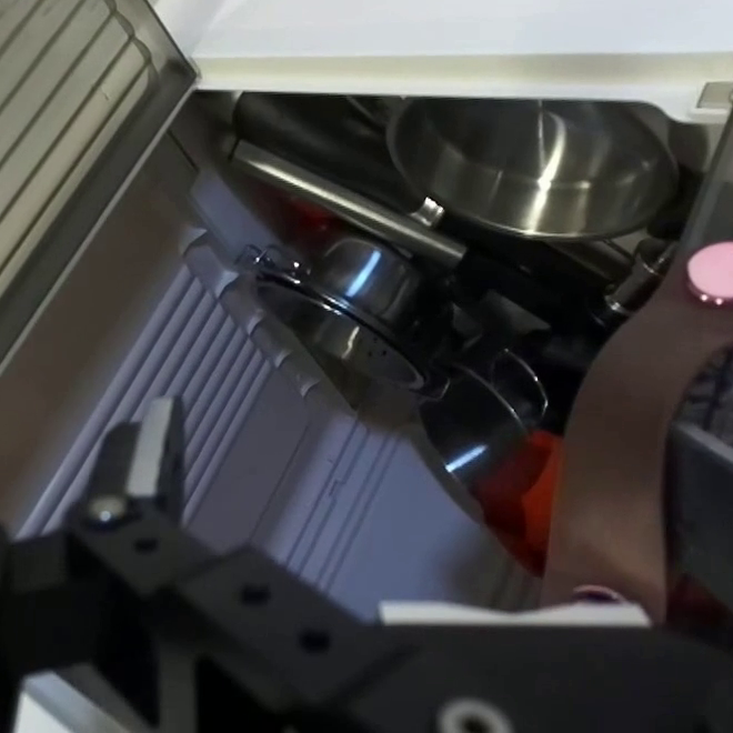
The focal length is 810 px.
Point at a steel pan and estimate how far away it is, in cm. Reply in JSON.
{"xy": [525, 173], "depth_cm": 31.7}
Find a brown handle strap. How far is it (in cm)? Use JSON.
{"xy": [615, 445], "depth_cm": 15.3}
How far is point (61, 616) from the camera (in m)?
0.112
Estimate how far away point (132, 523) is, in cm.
11.3
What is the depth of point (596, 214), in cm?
30.2
